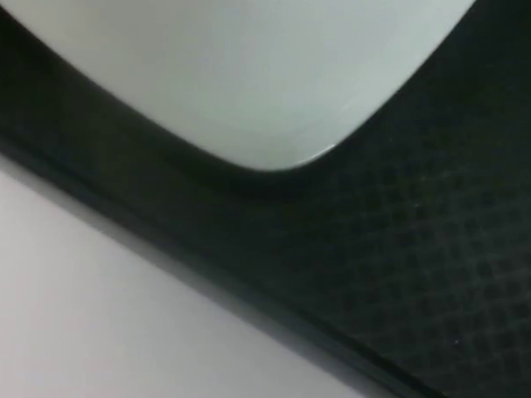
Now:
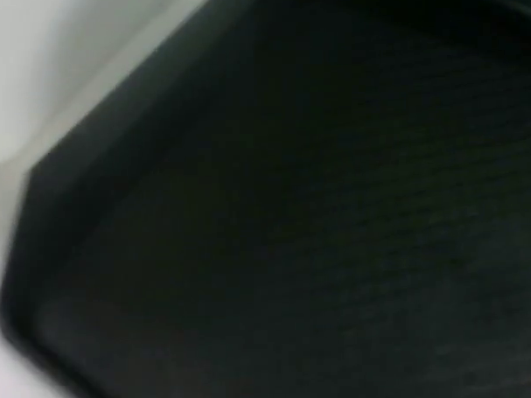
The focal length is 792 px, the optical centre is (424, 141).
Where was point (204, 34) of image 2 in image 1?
out of view
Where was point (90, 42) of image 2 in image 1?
out of view
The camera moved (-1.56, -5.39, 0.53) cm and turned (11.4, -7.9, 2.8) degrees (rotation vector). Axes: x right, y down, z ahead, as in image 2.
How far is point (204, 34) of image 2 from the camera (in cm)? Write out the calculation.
In image 1: out of view, so can't triangulate
Depth ≈ 47.6 cm
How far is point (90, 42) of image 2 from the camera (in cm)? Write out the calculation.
In image 1: out of view, so can't triangulate
Depth ≈ 46.9 cm
